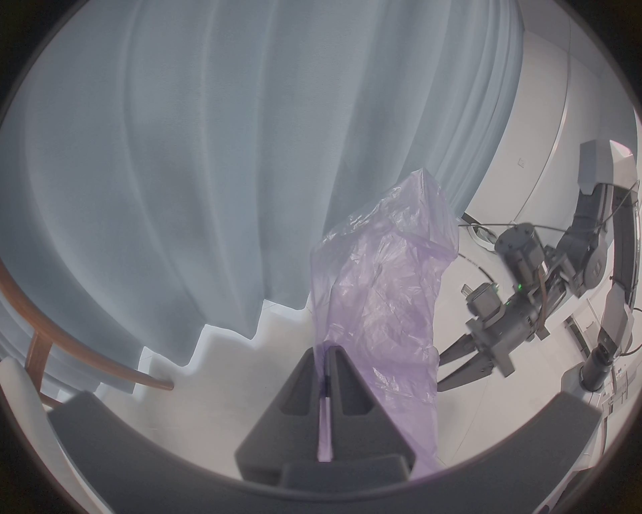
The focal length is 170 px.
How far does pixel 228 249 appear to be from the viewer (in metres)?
0.226

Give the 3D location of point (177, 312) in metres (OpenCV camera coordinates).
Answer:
(-0.323, 0.125, 0.310)

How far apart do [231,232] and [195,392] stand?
456 mm

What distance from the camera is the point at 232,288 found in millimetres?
273

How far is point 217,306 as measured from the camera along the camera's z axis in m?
0.338

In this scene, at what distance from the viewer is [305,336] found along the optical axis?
51.3 cm

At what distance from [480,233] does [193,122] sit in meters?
2.107

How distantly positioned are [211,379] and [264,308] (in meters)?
0.265

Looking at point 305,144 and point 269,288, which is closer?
point 305,144

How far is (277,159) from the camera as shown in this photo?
0.776 ft

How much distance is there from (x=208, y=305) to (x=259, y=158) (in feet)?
1.080

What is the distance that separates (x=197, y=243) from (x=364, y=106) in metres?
0.396

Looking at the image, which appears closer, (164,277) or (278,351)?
(164,277)

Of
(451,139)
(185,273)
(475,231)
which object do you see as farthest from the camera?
(475,231)

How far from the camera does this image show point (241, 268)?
29.0 cm

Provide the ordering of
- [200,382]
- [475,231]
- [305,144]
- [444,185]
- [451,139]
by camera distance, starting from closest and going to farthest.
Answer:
[305,144] < [200,382] < [451,139] < [444,185] < [475,231]

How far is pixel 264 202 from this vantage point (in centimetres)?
29.0

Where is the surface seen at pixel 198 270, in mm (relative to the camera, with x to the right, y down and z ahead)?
(-216, 23, 265)

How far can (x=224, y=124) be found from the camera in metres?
0.141

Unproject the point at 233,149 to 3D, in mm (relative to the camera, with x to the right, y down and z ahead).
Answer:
(-105, -128, 174)

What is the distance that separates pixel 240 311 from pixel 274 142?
0.313m

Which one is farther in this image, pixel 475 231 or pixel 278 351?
pixel 475 231

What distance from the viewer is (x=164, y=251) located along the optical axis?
0.788 feet
